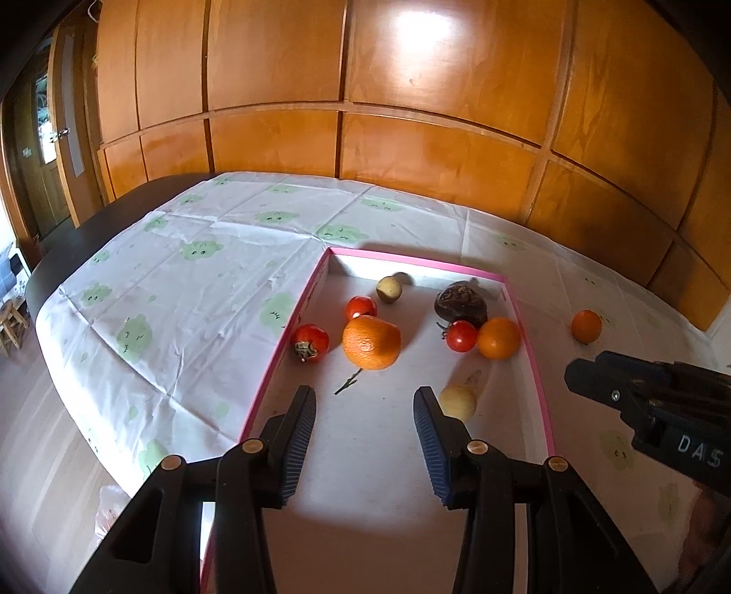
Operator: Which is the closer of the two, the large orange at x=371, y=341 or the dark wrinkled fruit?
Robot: The large orange, I think.
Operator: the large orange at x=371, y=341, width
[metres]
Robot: About 0.041 m across.
